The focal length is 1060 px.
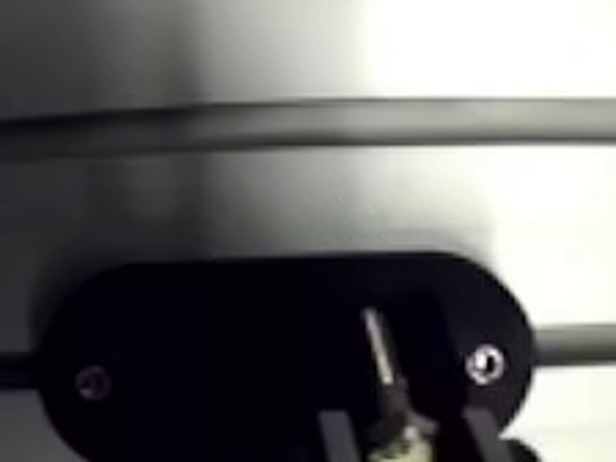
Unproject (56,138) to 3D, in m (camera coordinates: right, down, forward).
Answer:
(-0.052, -0.020, 0.217)

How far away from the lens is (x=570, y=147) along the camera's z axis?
0.22 m

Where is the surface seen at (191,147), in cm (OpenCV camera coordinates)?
(-2.4, -1.7, 21.6)

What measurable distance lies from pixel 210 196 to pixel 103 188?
2.2 cm

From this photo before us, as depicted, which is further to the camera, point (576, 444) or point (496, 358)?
point (576, 444)

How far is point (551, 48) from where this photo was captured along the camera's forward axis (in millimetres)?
216

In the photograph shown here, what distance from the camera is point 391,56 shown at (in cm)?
21.3

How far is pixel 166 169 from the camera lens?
0.21m

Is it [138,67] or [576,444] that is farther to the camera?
[576,444]

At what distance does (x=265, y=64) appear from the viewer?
8.30 inches

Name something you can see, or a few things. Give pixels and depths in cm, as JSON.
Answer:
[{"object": "black oval holder plate", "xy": [171, 367], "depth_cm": 20.9}]

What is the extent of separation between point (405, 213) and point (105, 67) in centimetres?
6.8

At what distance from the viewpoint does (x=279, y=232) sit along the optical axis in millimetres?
218

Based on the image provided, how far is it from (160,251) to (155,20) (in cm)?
4.8

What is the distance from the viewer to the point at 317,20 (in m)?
0.21

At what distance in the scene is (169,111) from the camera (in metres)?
0.22

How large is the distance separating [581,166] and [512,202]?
0.02 meters
